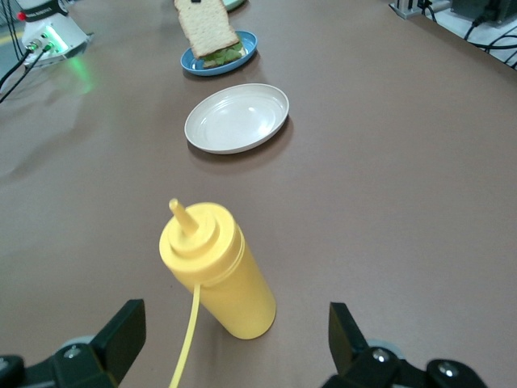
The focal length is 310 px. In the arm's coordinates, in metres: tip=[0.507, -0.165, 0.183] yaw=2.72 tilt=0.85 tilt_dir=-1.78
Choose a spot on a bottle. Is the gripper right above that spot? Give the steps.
Bottle: at (205, 252)
Where the gripper would land: (293, 378)
Offset right in the image ~ -0.033 m
Offset up in the image ~ 0.052 m
Image right, in the arm's axes = (cos(yaw), sin(yaw)) = (cos(2.72), sin(2.72)) = (-0.912, 0.409)
Image up, in the arm's axes = (-sin(yaw), cos(yaw)) = (-0.409, -0.912)
Move = offset right * image right + offset up * image up = -0.033 * (-0.912, 0.409) + 0.052 * (-0.409, -0.912) = (0.009, -0.061) m
New position = tip + move = (0.507, -0.165) + (0.009, -0.061) = (0.516, -0.226) m
Distance to move = sqrt(0.009**2 + (-0.061)**2) = 0.062 m
Lined up (within 0.02 m)? 0.062 >= 0.02, so no
